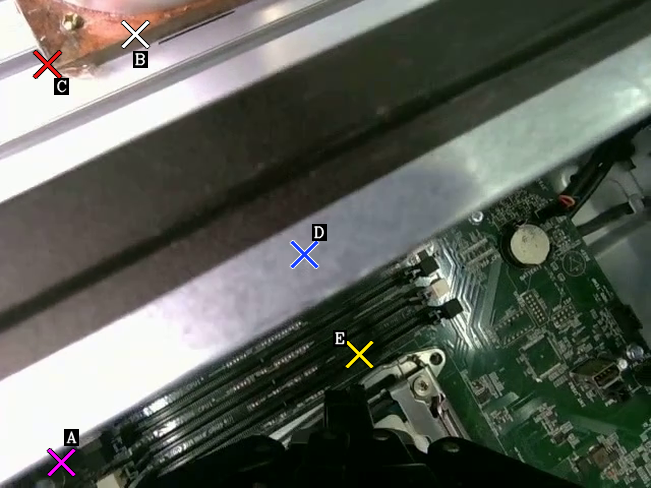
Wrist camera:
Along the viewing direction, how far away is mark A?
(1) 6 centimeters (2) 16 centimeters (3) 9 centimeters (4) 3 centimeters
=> (2) 16 centimeters
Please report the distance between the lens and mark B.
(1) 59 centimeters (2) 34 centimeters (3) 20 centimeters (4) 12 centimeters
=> (3) 20 centimeters
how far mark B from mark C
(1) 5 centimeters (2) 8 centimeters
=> (1) 5 centimeters
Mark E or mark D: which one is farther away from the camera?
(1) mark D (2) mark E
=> (2) mark E
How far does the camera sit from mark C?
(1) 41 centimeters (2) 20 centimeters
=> (2) 20 centimeters
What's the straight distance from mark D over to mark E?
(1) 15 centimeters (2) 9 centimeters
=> (1) 15 centimeters
